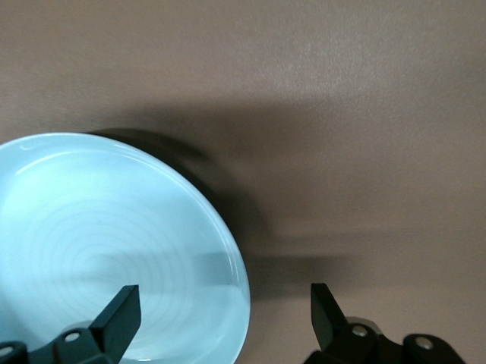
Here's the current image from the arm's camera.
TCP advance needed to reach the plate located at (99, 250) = 19 millimetres.
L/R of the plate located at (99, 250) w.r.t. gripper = Left.
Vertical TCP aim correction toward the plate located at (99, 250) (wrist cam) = Up.
